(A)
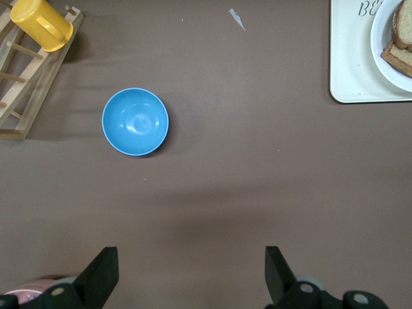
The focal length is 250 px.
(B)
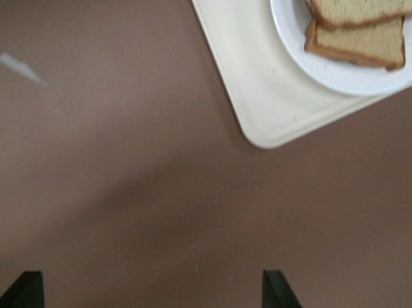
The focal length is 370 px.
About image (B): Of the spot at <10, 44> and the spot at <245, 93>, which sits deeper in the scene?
spot at <245, 93>

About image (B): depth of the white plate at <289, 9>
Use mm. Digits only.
423

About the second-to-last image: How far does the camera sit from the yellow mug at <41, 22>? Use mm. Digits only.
432

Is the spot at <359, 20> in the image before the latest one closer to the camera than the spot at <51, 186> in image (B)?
no

